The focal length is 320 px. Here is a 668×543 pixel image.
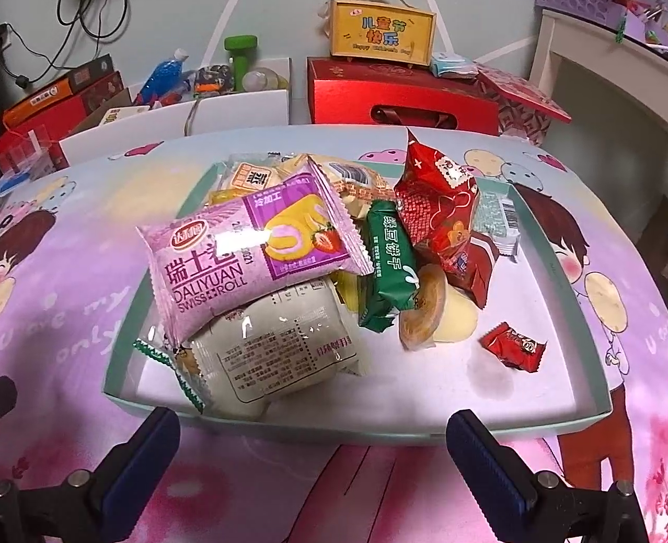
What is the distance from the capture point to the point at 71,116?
43.8cm

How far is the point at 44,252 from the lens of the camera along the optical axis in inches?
9.41

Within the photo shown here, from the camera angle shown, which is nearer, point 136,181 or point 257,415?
point 257,415

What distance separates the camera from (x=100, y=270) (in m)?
0.22

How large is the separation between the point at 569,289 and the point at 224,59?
2.556 ft

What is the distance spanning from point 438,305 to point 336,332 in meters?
0.06

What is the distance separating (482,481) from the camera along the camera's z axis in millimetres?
71

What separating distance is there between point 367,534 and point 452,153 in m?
0.40

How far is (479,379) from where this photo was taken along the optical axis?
17.1cm

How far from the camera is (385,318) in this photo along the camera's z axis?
0.605 feet

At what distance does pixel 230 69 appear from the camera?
1.907 ft

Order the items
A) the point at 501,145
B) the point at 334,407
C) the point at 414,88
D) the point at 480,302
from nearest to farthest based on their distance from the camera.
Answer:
the point at 334,407 → the point at 480,302 → the point at 501,145 → the point at 414,88

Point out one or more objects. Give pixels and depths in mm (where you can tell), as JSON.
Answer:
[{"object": "pale green tray", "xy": [568, 323], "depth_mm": 186}, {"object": "red bag", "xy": [441, 208]}, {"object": "white wrapped bun", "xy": [274, 355], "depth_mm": 150}, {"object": "white shelf", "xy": [619, 67]}, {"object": "green biscuit pack", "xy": [391, 266], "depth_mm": 173}, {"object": "small red candy", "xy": [514, 347], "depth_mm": 171}]

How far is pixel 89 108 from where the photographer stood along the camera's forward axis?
46.3 cm

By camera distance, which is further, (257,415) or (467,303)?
(467,303)

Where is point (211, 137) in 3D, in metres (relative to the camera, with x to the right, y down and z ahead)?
(-0.161, -0.188, 0.390)

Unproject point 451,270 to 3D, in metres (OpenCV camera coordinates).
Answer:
(0.071, -0.002, 0.186)

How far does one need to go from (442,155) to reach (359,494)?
0.595 feet
